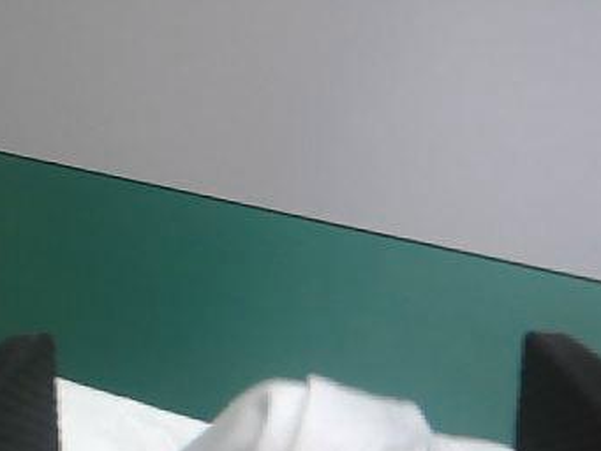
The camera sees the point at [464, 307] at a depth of 49.6 centimeters.
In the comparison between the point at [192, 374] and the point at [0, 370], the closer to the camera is the point at [0, 370].
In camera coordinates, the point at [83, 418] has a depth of 45.8 centimeters.
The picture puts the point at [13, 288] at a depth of 51.1 centimeters.
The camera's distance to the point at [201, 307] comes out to 50.0 centimeters.
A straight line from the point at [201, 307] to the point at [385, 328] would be 10.4 centimeters long.
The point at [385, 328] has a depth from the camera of 48.9 centimeters.
